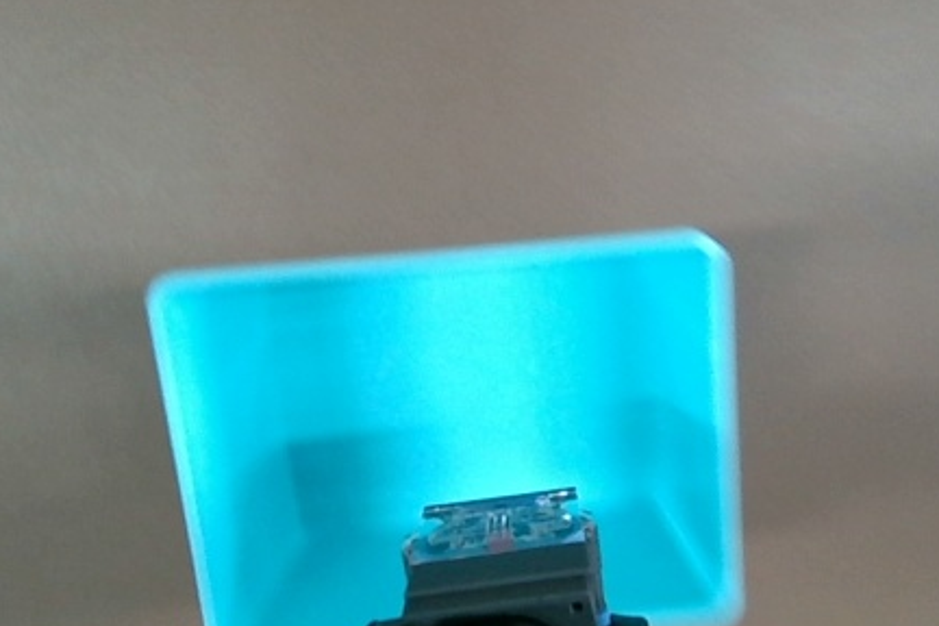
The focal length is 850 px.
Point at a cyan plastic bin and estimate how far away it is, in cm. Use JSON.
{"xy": [346, 394], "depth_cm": 28.5}
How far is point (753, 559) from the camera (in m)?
0.305
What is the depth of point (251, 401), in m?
0.263
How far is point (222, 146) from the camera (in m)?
0.264
